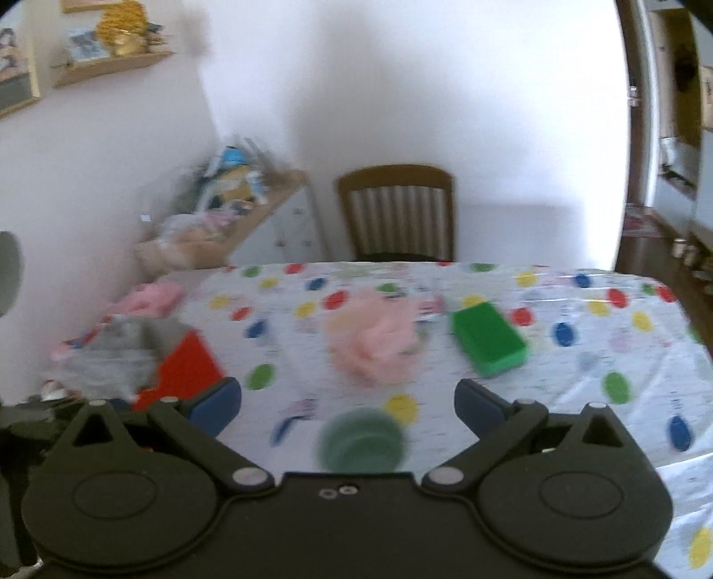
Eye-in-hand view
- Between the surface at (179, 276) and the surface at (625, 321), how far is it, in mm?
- A straight line from the surface at (625, 321) to the surface at (179, 276) would be 936mm long.
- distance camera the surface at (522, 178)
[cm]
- The surface at (522, 178) lies at roughly 104.1cm from the camera.
